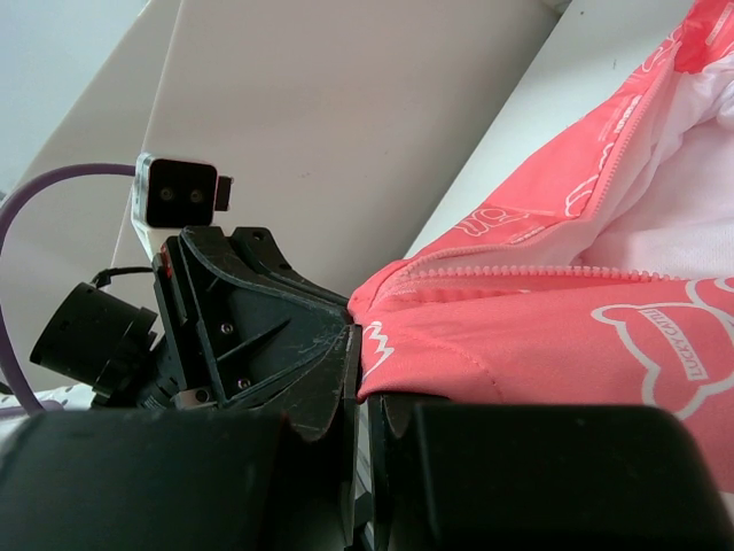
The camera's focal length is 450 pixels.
Of the surface at <332, 395> and the surface at <473, 82>, which lies nearer to the camera?
Answer:
surface at <332, 395>
Estimate the camera's range to the surface at <649, 198>. Use centimetres. Leave out the unit.
Answer:
34.1
I want to know how far the surface at <664, 103> is from the camera. Use centimetres. Leave out the unit.
Answer:
33.9
Which of the surface at <241, 179> and the surface at <401, 218> is at the greater distance from the camera?
Answer:
surface at <401, 218>
Length of the straight line joining the surface at <649, 198> and the surface at <664, 103>, in centimetres? Leave out the unit.
Answer:
7.2
How far off is the surface at <401, 218> from the surface at <473, 82>, in centimetres? Leave out the unit.
Answer:
26.6
Depth estimate for the surface at <293, 56>, please. Use centimetres. Leave out the unit.
Answer:
67.3
Calculate the distance from the surface at <293, 56> to the surface at <241, 179>. Use centimetres. Leave out the unit.
Answer:
19.9
